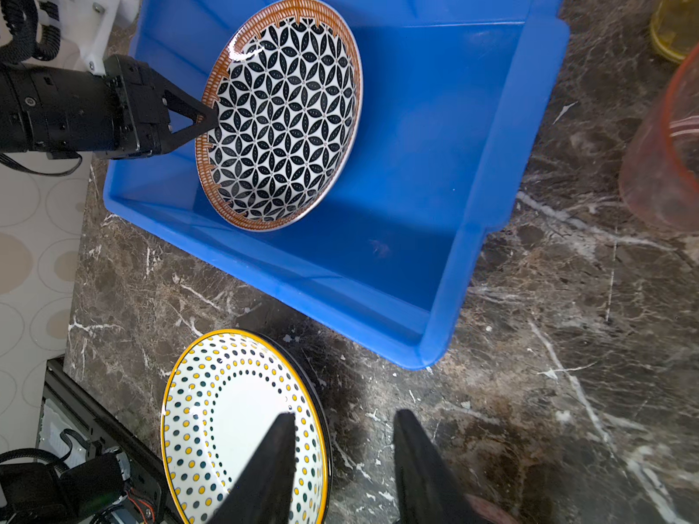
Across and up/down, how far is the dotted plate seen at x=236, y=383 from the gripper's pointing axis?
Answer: 11.4 centimetres to the left, 16.5 centimetres down.
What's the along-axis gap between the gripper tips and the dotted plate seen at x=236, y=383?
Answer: 16.5 centimetres.
